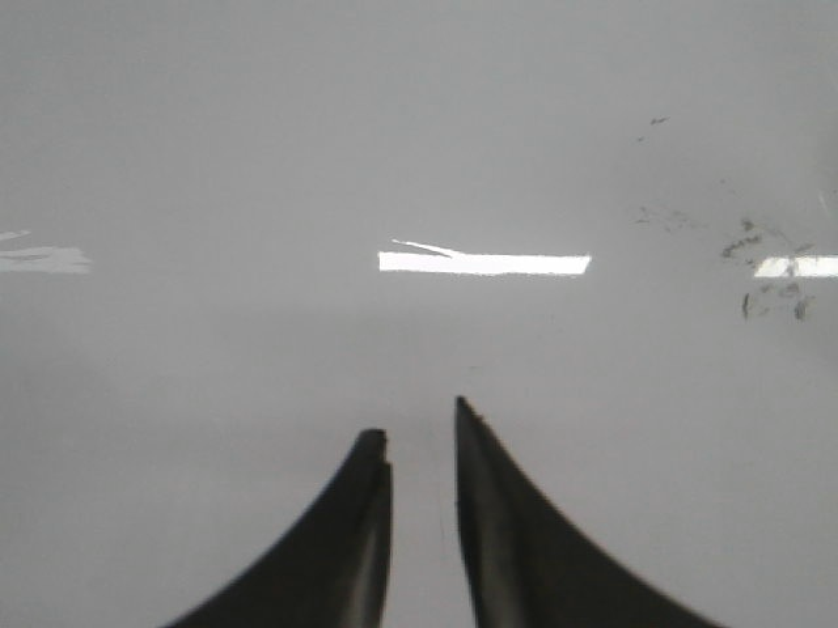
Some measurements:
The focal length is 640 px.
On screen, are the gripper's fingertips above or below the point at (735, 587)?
The gripper's fingertips appear above the point at (735, 587) in the camera image.

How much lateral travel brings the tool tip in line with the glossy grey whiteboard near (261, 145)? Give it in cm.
My estimate is 9.7cm left.

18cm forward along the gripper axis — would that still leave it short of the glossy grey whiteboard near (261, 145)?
Yes

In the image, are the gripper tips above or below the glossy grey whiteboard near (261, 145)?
In the image, the gripper tips are below the glossy grey whiteboard near (261, 145).

